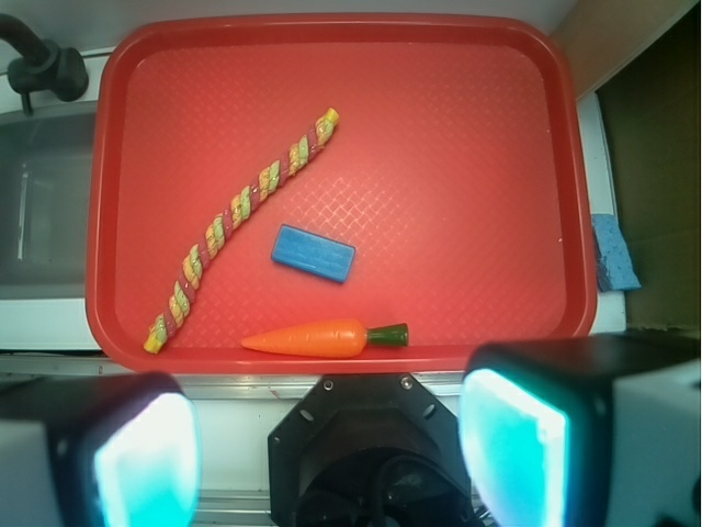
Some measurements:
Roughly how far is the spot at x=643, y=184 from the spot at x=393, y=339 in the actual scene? around 24.5 centimeters
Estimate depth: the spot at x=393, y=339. around 27.1 centimeters
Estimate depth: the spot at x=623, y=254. around 28.8 centimeters
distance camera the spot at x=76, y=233 around 30.6 centimeters
